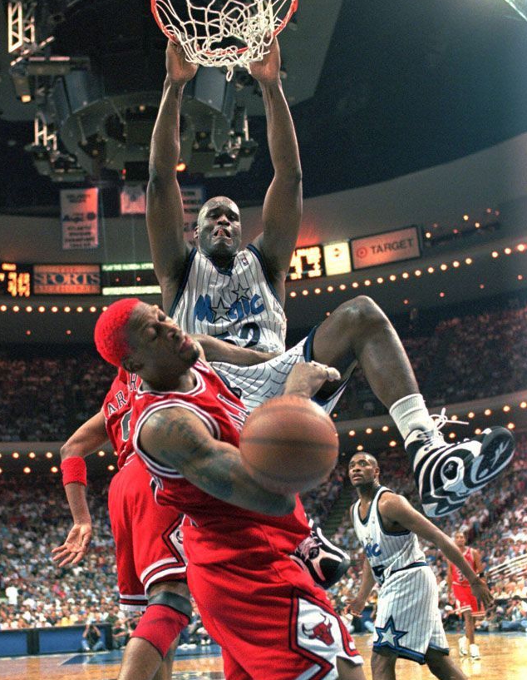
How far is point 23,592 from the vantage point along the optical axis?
22100 millimetres

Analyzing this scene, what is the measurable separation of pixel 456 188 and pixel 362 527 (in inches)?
859

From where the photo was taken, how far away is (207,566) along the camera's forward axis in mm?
3339

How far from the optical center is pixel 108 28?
1707 cm

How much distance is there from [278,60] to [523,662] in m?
8.16

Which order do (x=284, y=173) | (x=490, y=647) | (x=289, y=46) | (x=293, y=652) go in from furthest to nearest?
(x=289, y=46) > (x=490, y=647) > (x=284, y=173) > (x=293, y=652)

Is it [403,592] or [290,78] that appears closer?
[403,592]

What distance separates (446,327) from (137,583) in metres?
24.4

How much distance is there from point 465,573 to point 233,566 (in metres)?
2.56

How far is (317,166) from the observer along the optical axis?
28.3 m

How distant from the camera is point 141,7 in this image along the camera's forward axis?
16.8 meters

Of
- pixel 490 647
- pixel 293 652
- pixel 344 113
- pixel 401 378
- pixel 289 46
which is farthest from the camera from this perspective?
pixel 344 113

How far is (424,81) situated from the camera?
81.4 ft

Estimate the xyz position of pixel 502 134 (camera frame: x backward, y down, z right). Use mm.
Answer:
(-26120, -6086, 7084)

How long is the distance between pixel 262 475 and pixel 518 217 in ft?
78.5

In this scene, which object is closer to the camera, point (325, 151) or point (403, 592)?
point (403, 592)

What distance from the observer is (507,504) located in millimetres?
22274

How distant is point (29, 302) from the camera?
86.4ft

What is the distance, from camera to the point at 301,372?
3.27m

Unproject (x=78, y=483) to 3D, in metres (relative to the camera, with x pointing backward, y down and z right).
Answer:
(-4.97, 0.81, -1.04)

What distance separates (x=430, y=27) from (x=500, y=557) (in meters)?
13.2

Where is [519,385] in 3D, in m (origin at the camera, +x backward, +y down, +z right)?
(-24.26, 1.26, 7.03)
